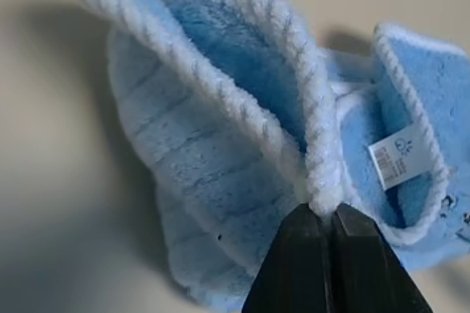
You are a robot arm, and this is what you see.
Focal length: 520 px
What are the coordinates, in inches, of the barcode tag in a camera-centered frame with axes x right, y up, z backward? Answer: [2.3, 0.2, -9.3]
